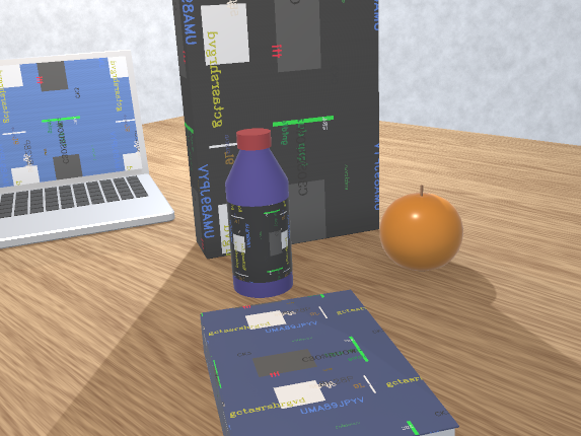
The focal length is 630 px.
how far past the book seen at <320, 406> is the box seen at <281, 73>, depth-wise
Answer: About 10.3 inches.
depth of the spot at <301, 416>
Answer: About 14.1 inches.
Looking at this photo, would you say the laptop seen at <43, 147> is nearer to the camera than the spot at <311, 364>? Yes or no?
Answer: No.
Estimate depth: the spot at <493, 418>.
Answer: About 15.9 inches.
Range to the spot at <209, 131>?
Answer: About 24.5 inches.
How distant is the book seen at <320, 406> from the spot at <209, 131>?
Answer: About 13.2 inches.
If I'm looking through this camera, how far away is the spot at <194, 401>?
Answer: About 17.1 inches.
What distance separates the spot at <337, 9> from the camera?
Answer: About 24.7 inches.
